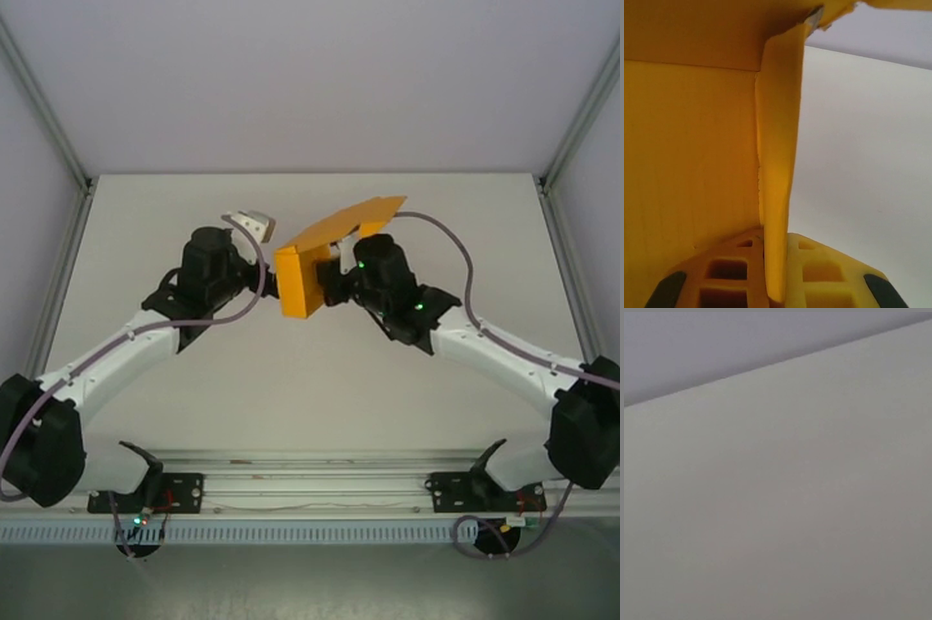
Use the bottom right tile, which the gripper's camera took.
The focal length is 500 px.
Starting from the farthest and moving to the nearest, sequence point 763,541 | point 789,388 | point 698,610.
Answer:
point 789,388 → point 763,541 → point 698,610

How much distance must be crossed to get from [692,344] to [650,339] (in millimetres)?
45

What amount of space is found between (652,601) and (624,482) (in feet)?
0.41

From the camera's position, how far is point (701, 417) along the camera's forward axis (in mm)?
509

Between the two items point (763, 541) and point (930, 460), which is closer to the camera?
point (763, 541)

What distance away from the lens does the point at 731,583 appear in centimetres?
36.6

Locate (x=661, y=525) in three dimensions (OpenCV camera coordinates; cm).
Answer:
(-9.3, 4.8, 40.3)

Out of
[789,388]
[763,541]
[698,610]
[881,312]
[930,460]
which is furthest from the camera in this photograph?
[881,312]

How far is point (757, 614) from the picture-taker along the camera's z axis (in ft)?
1.14

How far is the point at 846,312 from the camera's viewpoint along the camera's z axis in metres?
0.62

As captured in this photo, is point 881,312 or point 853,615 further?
point 881,312

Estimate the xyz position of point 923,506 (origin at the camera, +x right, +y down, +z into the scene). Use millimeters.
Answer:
(128, 36, 438)

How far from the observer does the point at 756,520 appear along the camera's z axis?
41.3 cm

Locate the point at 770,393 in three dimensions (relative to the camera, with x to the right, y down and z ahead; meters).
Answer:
(-0.007, -0.076, 0.548)

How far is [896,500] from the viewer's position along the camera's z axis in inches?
17.40

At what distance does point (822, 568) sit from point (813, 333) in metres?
0.32

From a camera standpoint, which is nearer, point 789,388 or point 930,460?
point 930,460

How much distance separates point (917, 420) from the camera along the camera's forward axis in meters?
0.53

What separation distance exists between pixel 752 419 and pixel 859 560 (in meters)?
0.19

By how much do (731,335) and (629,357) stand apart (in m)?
0.11

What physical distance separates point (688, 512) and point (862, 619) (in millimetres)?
164

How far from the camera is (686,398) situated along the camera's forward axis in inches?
20.82

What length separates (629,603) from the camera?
1.140 ft
